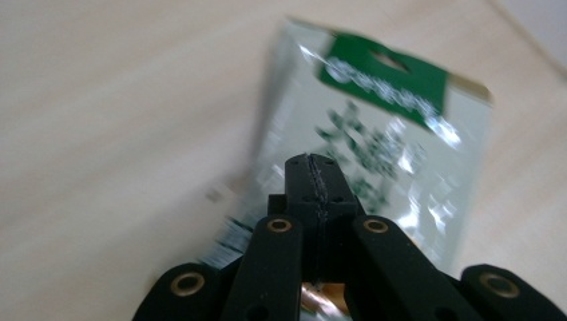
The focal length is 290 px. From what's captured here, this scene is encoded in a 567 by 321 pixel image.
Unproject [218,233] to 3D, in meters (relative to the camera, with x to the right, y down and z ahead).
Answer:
(-0.032, 0.036, 0.144)

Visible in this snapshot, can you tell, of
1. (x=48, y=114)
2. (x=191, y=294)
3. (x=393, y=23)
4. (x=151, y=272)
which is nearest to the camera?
(x=191, y=294)

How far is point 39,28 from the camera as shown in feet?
0.577

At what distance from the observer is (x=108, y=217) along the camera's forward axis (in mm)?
145

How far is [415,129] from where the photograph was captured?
0.160 m

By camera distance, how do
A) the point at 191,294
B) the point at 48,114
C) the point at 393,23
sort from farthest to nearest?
the point at 393,23 → the point at 48,114 → the point at 191,294

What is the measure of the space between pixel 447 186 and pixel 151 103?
0.167m

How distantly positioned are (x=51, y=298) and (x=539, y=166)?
257mm

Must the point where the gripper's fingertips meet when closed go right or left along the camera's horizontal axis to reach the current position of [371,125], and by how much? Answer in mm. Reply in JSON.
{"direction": "right", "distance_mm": 38}

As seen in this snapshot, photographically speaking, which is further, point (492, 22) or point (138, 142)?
point (492, 22)

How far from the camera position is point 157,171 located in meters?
0.152

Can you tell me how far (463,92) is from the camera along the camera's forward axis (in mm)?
171

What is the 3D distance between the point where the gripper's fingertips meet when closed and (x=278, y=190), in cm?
4.0

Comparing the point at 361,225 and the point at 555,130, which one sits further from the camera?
the point at 555,130

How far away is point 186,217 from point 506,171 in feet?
0.567

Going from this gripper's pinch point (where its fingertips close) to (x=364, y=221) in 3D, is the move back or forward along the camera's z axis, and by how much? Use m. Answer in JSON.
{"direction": "back", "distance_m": 0.039}

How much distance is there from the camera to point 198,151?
0.511 feet

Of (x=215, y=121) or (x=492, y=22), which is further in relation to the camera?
(x=492, y=22)

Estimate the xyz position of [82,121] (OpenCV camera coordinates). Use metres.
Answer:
(-0.111, -0.022, 0.159)

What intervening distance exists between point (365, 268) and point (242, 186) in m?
0.096

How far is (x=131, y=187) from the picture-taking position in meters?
0.149

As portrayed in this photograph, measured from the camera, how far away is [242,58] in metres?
0.174

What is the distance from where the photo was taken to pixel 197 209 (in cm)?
14.7

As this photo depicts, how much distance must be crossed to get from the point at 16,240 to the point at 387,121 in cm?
19.7

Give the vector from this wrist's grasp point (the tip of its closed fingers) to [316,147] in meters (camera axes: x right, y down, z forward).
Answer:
(0.008, -0.014, 0.042)

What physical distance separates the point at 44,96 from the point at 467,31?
25.8cm

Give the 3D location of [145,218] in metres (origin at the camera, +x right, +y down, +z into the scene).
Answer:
(-0.069, 0.029, 0.145)
